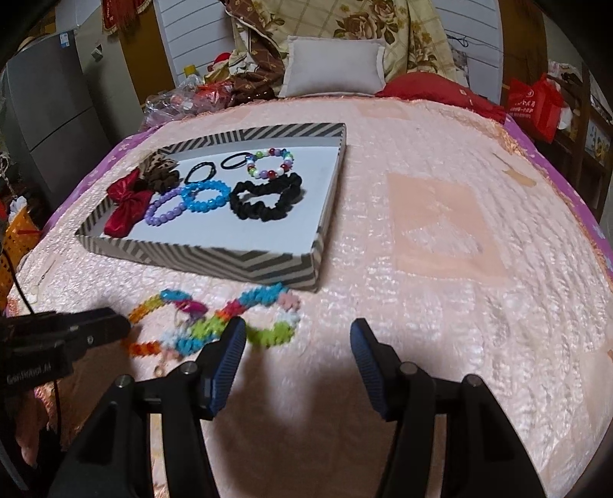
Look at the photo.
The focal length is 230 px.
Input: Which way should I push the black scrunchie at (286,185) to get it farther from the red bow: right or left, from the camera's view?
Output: right
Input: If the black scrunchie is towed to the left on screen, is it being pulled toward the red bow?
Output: yes
